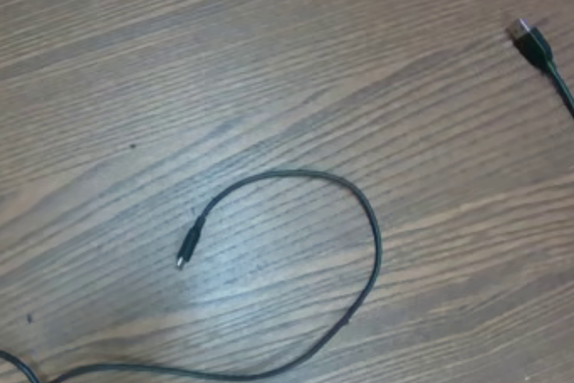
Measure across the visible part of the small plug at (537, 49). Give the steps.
Actual span ≈ 4.6 cm
Opposite edges: (511, 23), (553, 65)
Span in the image = √((553 - 511)² + (65 - 23)²) = 59 px
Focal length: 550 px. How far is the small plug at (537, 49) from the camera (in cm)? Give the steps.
Depth = focal length · actual span / span in the image = 550 · 4.6 / 59 = 42.9 cm
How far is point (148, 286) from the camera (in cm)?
40.4
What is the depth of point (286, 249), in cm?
41.1
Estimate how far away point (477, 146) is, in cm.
42.4
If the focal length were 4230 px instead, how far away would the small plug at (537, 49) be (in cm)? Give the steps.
Depth = focal length · actual span / span in the image = 4230 · 4.6 / 59 = 329.8 cm
